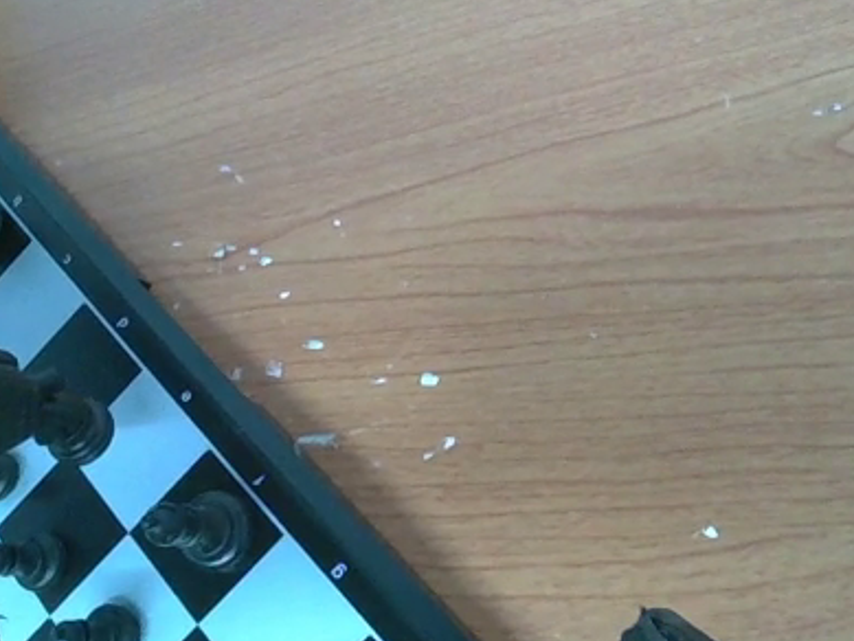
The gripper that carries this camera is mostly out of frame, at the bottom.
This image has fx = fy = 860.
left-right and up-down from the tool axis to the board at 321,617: 0.1 cm to the right and 7.9 cm down
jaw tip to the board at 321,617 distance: 11.3 cm
